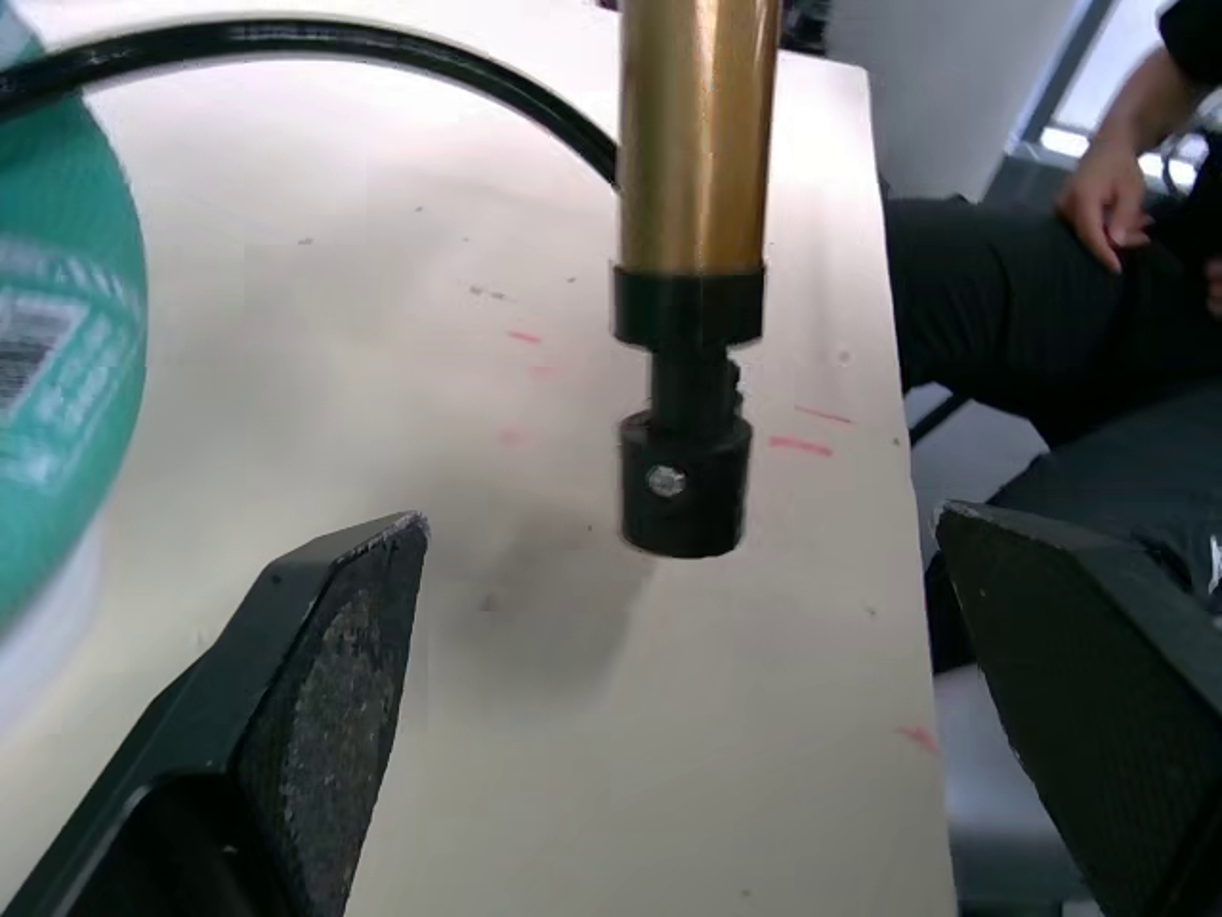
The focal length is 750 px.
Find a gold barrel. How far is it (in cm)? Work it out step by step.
Position in the image: (697, 56)
Edge pixels: (621, 136), (768, 138)
Apparent span = √((768 − 621)² + (138 − 136)²) = 147 px
Real span ≈ 2.4 cm
Depth = focal length × real span / apparent span = 750 × 2.4 / 147 = 12.2 cm
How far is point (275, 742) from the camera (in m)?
0.060
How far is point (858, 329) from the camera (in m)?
0.287
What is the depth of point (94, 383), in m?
0.134
